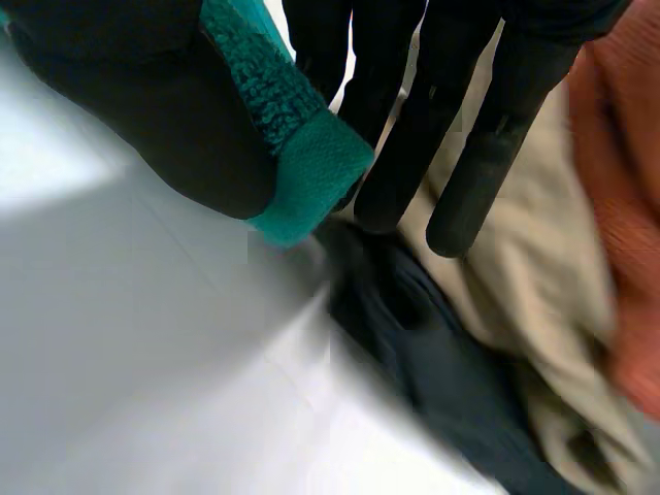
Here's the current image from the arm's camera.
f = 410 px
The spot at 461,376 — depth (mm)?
162 millimetres
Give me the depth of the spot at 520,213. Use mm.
155 millimetres
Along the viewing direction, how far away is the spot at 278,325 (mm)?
172 millimetres
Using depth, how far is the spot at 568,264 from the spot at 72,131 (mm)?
194 millimetres
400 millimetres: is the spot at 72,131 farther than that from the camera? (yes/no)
No
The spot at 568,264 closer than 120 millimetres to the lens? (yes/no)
No
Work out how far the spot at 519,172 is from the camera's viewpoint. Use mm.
150 millimetres
